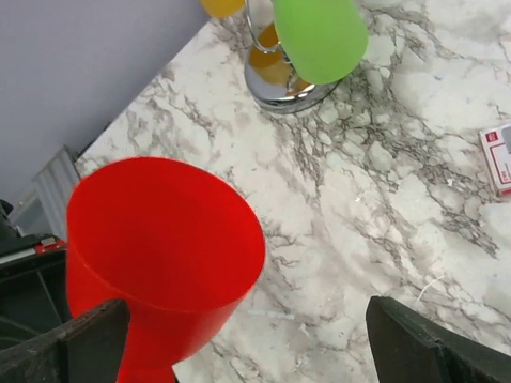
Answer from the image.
Is the gripper to the left of the spot seen at (508, 157) in the image? (yes/no)
yes
How far does the hand have to reach forward to get level with the spot seen at (508, 157) (cm)?
24.5 cm
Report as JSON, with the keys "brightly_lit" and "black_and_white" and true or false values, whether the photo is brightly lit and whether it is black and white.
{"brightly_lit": true, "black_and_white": false}
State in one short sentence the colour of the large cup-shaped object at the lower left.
The large cup-shaped object is bright red.
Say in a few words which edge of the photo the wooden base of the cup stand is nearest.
Top edge, but the base is shiny metal.
